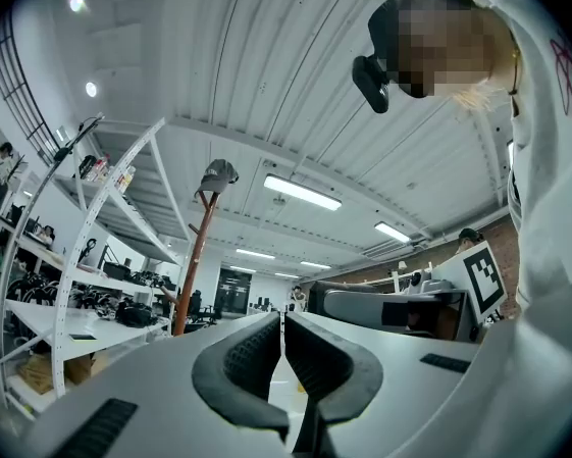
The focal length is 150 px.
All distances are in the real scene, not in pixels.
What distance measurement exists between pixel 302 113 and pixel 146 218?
7.822 ft

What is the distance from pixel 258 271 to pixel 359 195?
3764 mm

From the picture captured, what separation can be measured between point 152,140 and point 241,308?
5086 millimetres

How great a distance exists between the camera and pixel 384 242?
3995 mm

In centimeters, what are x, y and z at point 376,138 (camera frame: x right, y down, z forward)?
(112.9, -114.2, 163.6)

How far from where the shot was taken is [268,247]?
4.725 metres

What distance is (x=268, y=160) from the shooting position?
213.1 cm

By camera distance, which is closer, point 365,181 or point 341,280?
point 365,181

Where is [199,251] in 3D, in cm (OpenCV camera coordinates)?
(-33.3, 8.4, 53.8)

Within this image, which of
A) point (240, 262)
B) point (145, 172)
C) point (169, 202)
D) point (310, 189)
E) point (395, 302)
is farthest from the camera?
point (240, 262)

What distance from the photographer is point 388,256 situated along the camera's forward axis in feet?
13.864

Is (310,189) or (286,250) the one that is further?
(286,250)

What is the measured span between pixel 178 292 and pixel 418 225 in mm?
5432

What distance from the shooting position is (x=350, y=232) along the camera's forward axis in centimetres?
374.4

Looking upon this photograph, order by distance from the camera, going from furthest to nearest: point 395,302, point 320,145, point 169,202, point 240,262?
point 240,262, point 320,145, point 169,202, point 395,302

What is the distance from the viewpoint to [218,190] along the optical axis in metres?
0.598

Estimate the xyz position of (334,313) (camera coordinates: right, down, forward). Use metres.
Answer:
(0.045, 0.076, 0.123)

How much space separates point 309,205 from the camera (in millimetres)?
2980

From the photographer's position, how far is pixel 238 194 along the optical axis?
2.854 meters

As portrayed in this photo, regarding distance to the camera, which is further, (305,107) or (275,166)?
(275,166)

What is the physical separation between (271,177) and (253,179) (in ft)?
2.211

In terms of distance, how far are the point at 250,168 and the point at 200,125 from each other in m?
0.945

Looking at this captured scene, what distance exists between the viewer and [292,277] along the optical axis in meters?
5.142
